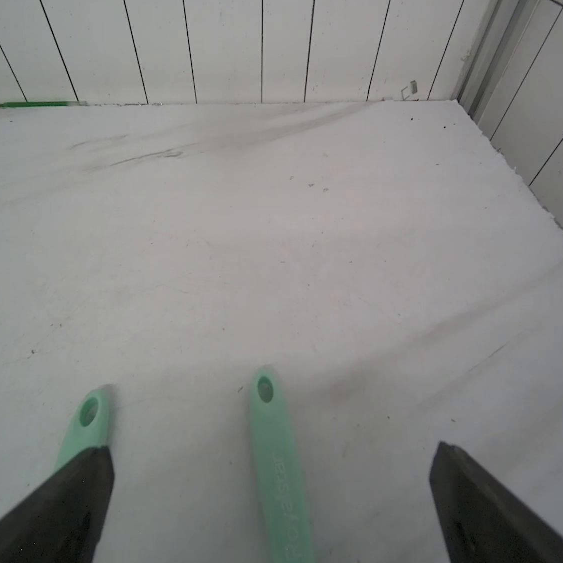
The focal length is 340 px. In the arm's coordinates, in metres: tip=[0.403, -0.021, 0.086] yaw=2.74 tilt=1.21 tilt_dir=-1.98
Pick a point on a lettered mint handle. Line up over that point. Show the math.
Lettered mint handle: pixel (283, 493)
Spot straight below the gripper: (266, 511)
Gap right in the picture ~ 0.008 m
Gap up in the picture ~ 0.006 m
Picture right, in the arm's axes = (cos(yaw), sin(yaw)) = (cos(2.74), sin(2.74)) = (-0.920, 0.391)
Picture up, in the arm's axes = (-sin(yaw), cos(yaw)) = (-0.391, -0.920)
Move = gap right * picture right + gap up * picture up = 0.008 * (-0.920, 0.391) + 0.006 * (-0.391, -0.920) = (-0.010, -0.002) m
Target = tip + move = (0.403, -0.021) + (-0.010, -0.002) = (0.393, -0.023) m
Distance to move = sqrt((-0.010)**2 + (-0.002)**2) = 0.010 m
Lined up before moving (within 0.02 m)? 0.010 < 0.02, so yes
